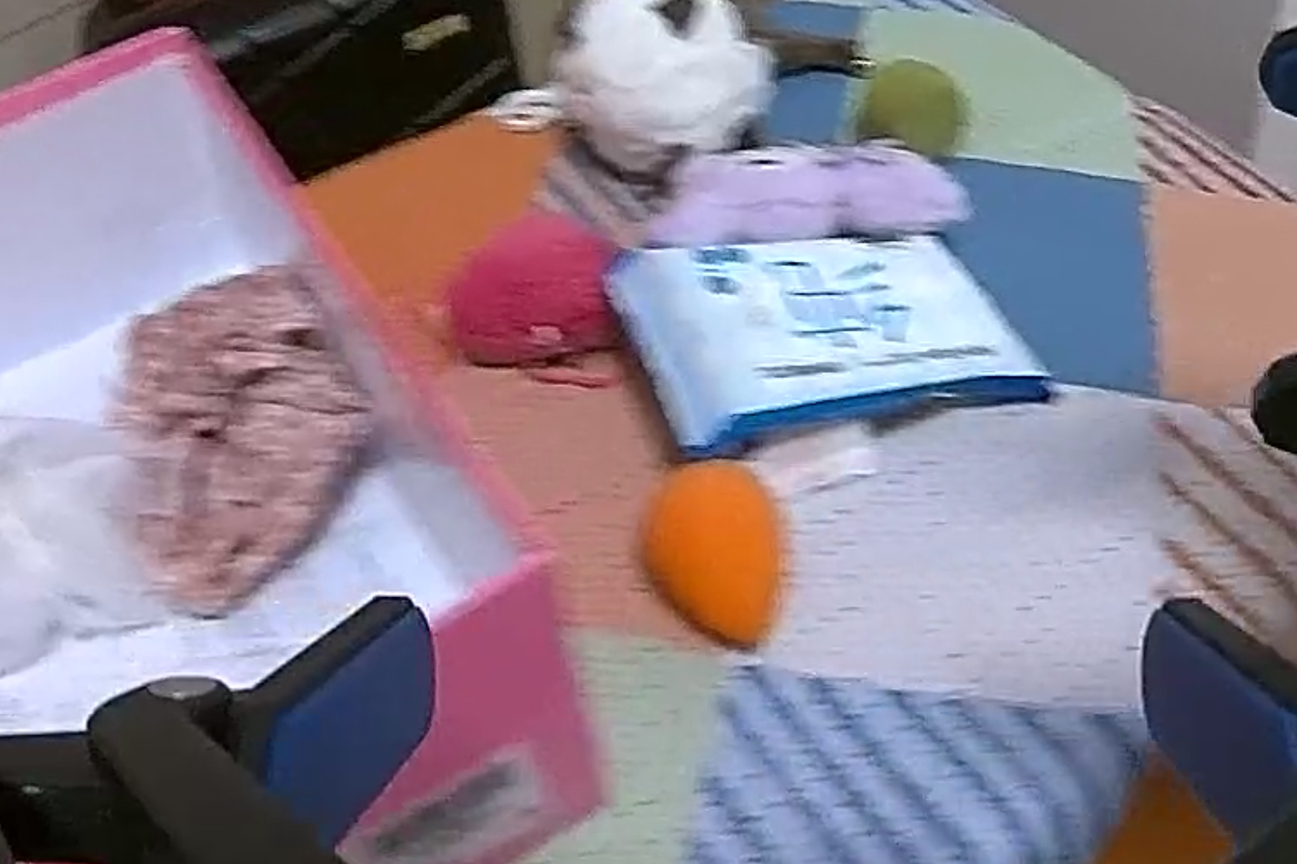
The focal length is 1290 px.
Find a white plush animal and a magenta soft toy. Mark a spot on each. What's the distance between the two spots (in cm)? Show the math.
White plush animal: pixel (664, 61), depth ≈ 48.1 cm
Magenta soft toy: pixel (528, 295), depth ≈ 42.3 cm
Difference in the image plane ≈ 9.8 cm
Depth difference = 48.1 - 42.3 = 5.8 cm
Distance = √(difference in the image plane² + depth difference²) = √(9.8² + 5.8²) = 11.4 cm
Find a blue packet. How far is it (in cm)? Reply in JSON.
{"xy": [828, 337], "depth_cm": 39.3}
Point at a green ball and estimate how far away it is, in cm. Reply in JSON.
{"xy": [913, 102], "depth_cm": 49.7}
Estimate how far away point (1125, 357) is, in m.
0.434
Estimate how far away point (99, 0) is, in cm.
98.4
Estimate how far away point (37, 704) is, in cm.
33.5
